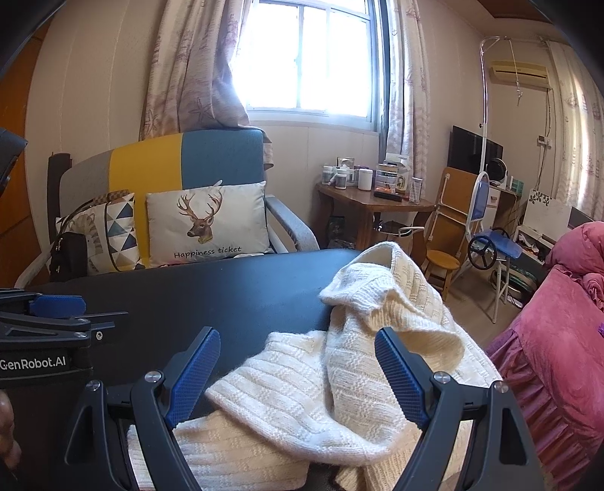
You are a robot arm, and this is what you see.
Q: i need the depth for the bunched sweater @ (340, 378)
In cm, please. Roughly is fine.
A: It's roughly 20 cm from the lens.
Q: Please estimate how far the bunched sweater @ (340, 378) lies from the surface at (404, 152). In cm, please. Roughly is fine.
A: It comes to 144 cm.
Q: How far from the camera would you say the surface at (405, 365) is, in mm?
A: I'd say 80 mm.
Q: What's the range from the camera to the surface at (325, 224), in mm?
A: That's 1428 mm.
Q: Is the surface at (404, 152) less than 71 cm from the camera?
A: No
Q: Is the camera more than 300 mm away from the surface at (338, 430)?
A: No
